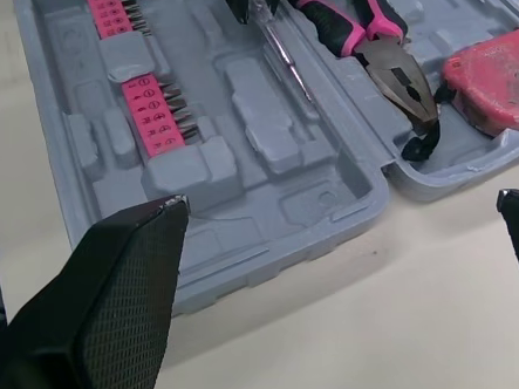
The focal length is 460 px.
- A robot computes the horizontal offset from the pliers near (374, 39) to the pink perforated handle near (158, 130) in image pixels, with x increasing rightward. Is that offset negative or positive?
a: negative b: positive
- a
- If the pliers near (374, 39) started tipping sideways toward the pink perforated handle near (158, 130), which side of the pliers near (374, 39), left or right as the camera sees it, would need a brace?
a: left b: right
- a
